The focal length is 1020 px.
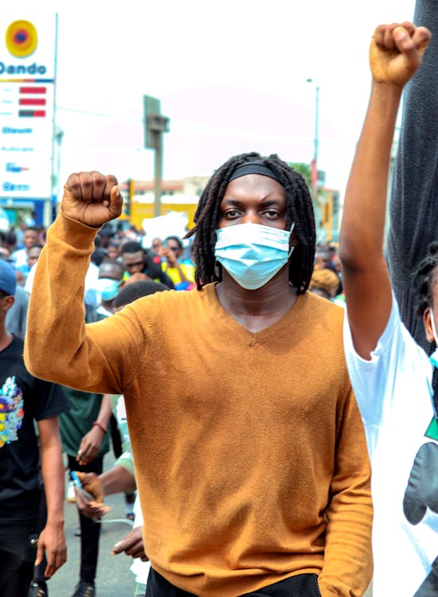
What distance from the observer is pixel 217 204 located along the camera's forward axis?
9.98 feet

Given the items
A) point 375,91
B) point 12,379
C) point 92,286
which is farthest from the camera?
point 92,286

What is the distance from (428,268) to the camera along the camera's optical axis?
240cm

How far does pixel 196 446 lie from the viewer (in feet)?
9.11

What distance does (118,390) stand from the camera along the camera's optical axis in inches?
113

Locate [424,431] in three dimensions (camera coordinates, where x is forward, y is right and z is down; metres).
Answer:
(2.19, 0.44, 0.28)

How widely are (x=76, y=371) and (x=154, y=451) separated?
1.28ft

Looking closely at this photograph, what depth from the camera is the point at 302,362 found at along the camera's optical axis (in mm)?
2844

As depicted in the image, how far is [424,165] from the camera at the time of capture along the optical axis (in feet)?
8.34

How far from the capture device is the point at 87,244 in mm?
2521

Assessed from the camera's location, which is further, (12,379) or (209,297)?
(12,379)

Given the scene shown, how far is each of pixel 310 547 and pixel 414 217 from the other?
96cm

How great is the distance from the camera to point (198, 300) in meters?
2.99

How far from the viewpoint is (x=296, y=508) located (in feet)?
9.18

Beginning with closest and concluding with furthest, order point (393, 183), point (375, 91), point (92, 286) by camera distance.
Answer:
point (375, 91)
point (393, 183)
point (92, 286)

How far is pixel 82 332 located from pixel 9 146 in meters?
10.4

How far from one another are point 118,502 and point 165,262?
186 inches

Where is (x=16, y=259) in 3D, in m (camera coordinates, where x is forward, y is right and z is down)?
(15.03, -2.98, -0.58)

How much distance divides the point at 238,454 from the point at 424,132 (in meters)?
0.97

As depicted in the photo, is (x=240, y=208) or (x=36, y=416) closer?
(x=240, y=208)

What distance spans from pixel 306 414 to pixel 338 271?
52.0ft

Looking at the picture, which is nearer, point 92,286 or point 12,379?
point 12,379

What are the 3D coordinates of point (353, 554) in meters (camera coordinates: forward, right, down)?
(2.82, 0.37, 0.71)
